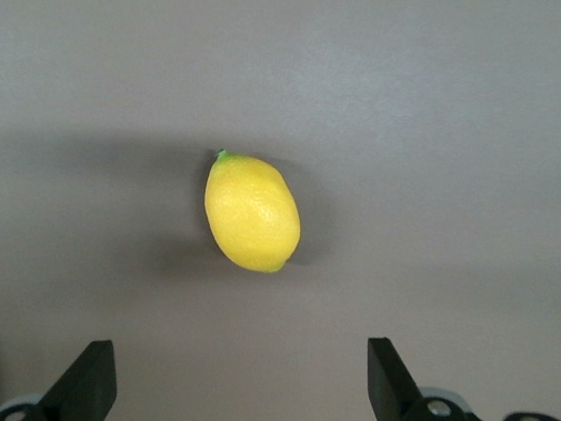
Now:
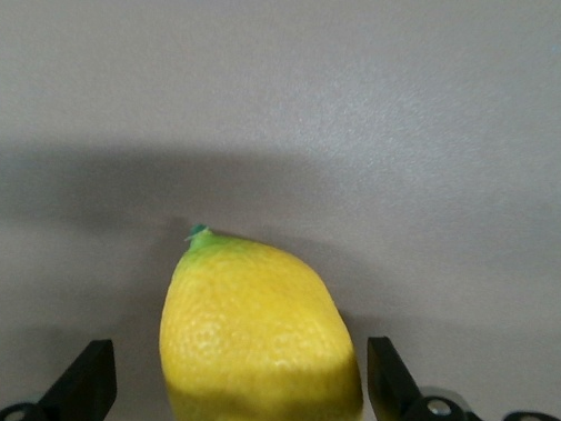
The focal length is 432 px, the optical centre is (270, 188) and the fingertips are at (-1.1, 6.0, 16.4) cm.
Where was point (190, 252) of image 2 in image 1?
[218, 164]
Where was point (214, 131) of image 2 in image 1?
[225, 104]
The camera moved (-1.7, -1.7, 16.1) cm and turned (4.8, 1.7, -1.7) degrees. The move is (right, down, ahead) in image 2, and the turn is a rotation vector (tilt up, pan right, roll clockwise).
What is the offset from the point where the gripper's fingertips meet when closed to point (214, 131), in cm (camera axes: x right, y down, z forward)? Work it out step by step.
Same point in image 1: (225, 104)
Lens distortion: small
With the camera's turn undone = (225, 104) rotated by (-4.8, -1.7, 1.7) degrees = (215, 139)
Parallax in y = 139 - 131 = 8 px, too small to triangulate
Estimated depth: about 16.3 cm
Right of the camera = (x - centre x) * depth / focal length = (214 - 270) * 16.3 / 432 = -2.1 cm
Down from the camera = (y - centre y) * depth / focal length = (131 - 188) * 16.3 / 432 = -2.2 cm
From the fingertips = (right, down, depth) - fingertips = (-2.1, -2.2, 16.3) - (-1.1, 6.0, 16.4) = (-1.0, -8.2, -0.1) cm
Between the fingers? no
